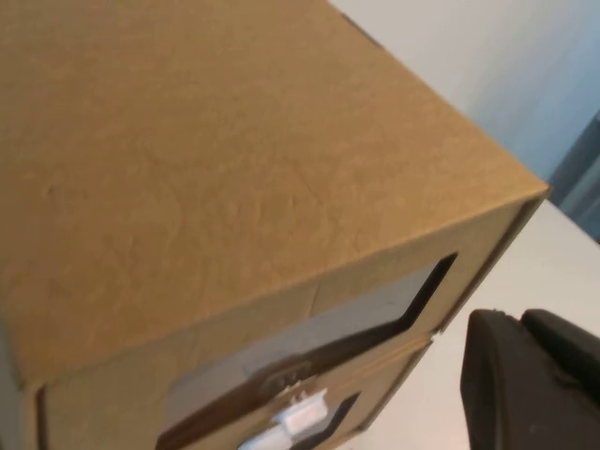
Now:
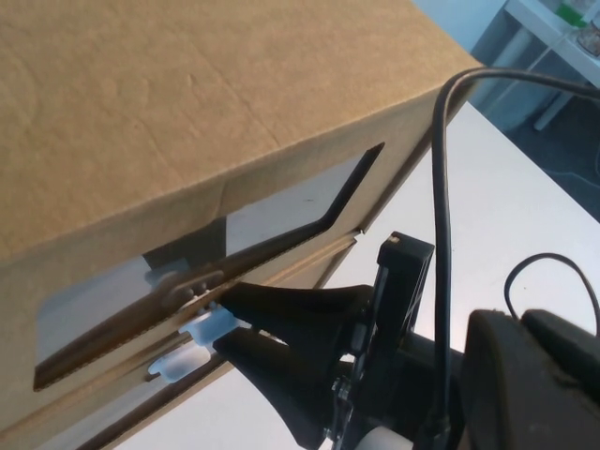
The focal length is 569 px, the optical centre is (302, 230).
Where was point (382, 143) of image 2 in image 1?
[456, 252]
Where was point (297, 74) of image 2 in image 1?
[377, 195]
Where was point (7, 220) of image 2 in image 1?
[158, 308]
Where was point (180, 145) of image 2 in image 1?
[281, 253]
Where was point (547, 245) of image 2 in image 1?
out of view
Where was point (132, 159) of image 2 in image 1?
[246, 264]
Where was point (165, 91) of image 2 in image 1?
[272, 211]
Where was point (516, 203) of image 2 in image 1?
out of view
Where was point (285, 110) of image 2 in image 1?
[365, 225]
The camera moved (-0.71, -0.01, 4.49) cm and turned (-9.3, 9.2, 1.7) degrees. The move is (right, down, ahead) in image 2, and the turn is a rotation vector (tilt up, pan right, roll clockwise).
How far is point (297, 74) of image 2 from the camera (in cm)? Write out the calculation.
Same point in image 1: (377, 195)
Lens distortion: small
With the camera's turn undone = (377, 195) rotated by (9.3, -9.2, -1.7) degrees = (283, 100)
Shift in y = 100 − 74 = 26 px
Pixels from centre = 100 − 230 = -130 px
Depth = (focal length × move down − pixels from centre × move ahead) / shift = (569 × (-0.01) − (-130) × 4.49) / 26 = (-5.69 − (-583.7)) / 26 = 578.01 / 26 = 22.2 cm
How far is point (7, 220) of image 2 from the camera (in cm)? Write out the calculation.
Same point in image 1: (158, 308)
Lens distortion: small
With the camera's turn undone = (158, 308) rotated by (9.3, -9.2, -1.7) degrees = (59, 223)
Shift in x = 59 − 7 = 52 px
Pixels from centre = 59 − 302 = -243 px
Depth = (focal length × move right − pixels from centre × move ahead) / shift = (569 × (-0.71) − (-243) × 4.49) / 52 = (-403.99 − (-1091.07)) / 52 = 687.08 / 52 = 13.2 cm
